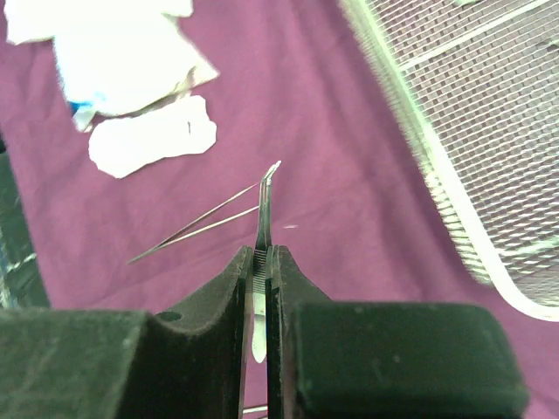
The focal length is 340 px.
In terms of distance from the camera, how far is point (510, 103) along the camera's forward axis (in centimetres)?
23.8

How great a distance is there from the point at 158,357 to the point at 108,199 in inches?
12.01

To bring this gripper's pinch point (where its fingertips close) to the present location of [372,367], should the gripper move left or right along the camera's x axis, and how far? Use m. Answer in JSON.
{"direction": "right", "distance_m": 0.016}

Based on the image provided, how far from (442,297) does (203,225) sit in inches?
7.43

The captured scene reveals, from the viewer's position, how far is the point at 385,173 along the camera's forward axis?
0.25 meters

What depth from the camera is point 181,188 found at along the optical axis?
290 millimetres

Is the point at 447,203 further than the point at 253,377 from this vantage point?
No

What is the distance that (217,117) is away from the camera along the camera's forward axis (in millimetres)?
286

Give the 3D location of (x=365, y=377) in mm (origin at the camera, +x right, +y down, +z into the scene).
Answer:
(7, 14, 30)

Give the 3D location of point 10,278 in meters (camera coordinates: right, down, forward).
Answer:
(-0.258, 0.063, 0.326)

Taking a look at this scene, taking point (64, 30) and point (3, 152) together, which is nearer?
point (64, 30)

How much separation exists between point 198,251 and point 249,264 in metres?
0.17

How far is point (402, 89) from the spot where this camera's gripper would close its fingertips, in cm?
12.4

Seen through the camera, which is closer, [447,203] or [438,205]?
[447,203]

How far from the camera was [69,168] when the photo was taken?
315mm

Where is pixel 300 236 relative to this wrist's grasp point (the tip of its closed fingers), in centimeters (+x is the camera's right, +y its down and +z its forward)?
(2.3, 0.1, 11.6)

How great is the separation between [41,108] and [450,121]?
0.36 meters

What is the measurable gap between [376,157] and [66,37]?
0.28 meters

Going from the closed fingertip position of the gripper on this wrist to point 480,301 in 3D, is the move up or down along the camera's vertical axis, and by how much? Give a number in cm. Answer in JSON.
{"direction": "down", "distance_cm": 4.4}

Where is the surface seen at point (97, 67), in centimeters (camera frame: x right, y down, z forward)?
(-14.7, -11.7, 27.3)

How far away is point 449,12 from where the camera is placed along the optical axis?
25.1 cm

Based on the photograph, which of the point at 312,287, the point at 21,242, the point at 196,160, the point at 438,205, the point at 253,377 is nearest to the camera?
the point at 312,287

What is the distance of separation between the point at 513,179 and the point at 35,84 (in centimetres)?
42.2

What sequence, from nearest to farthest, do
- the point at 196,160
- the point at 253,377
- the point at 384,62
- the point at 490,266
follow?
the point at 490,266 → the point at 384,62 → the point at 253,377 → the point at 196,160

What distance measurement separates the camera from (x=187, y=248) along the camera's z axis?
0.28 meters

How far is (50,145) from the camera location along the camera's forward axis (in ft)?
1.05

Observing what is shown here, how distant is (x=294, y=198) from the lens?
0.27 metres
